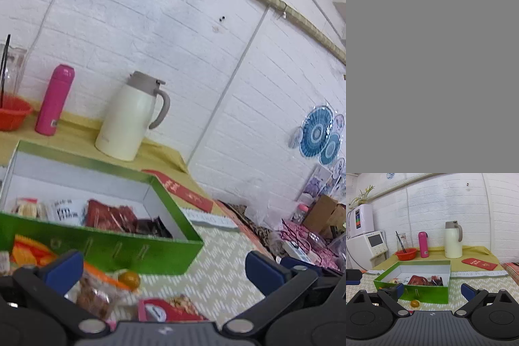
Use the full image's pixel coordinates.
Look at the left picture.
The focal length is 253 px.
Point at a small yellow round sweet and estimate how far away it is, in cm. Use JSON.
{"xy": [131, 278], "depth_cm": 30.6}
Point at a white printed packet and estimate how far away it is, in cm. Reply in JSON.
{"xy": [65, 210], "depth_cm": 34.3}
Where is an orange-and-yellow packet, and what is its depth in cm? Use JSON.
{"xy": [30, 251], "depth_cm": 23.5}
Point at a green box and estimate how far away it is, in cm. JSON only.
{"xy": [105, 249], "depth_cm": 28.9}
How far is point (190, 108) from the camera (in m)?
0.872
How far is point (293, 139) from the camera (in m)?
1.157
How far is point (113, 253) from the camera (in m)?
0.299
